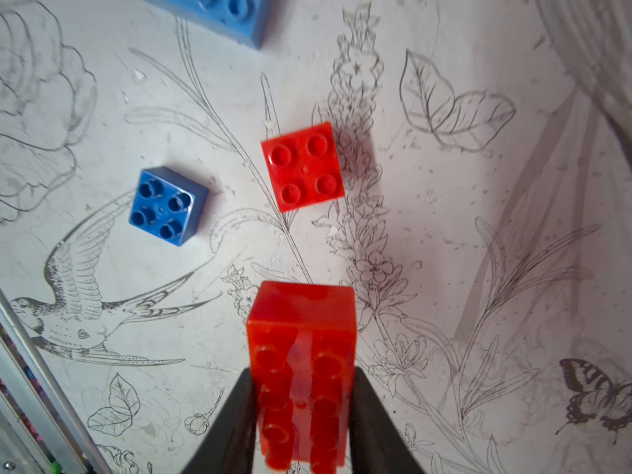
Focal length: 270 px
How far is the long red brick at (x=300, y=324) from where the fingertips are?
It measures 3.3 cm.

